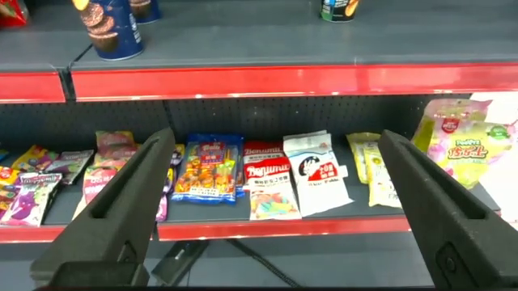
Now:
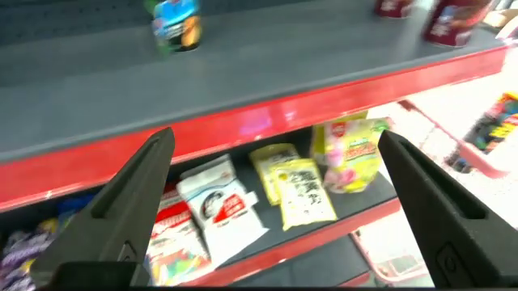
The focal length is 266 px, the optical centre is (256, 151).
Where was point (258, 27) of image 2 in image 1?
[405, 12]
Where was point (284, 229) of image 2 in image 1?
[369, 205]
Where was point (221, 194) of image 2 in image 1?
[318, 159]
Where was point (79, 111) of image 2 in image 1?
[270, 46]
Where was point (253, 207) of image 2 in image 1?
[343, 179]
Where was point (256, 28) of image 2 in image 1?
[403, 12]
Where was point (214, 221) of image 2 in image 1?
[309, 179]
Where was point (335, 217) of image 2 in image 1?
hidden
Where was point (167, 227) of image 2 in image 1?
[267, 173]
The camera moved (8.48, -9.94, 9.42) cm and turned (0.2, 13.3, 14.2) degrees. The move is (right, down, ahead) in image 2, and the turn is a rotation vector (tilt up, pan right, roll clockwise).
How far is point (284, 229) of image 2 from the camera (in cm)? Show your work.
Same point in image 1: (369, 205)
Lens distortion: small
With the camera's turn undone = (369, 205) rotated by (-0.2, -13.3, -14.2) degrees = (311, 182)
Disparity in y = 182 - 229 = -47 px
Pixels from centre = 182 - 151 = 31 px
Depth = (focal length * move down - pixels from centre * move ahead) / disparity = (266 * (-9.94) - 31 * 9.42) / (-47) = (-2644.04 - 292.02) / (-47) = -2936.06 / (-47) = 62.5 cm
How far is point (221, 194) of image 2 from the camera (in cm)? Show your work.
Same point in image 1: (318, 159)
Lens distortion: small
With the camera's turn undone = (318, 159) rotated by (-0.2, -13.3, -14.2) degrees = (256, 152)
Disparity in y = 152 - 194 = -42 px
Pixels from centre = 152 - 151 = 1 px
Depth = (focal length * move down - pixels from centre * move ahead) / disparity = (266 * (-9.94) - 1 * 9.42) / (-42) = (-2644.04 - 9.42) / (-42) = -2653.46 / (-42) = 63.2 cm
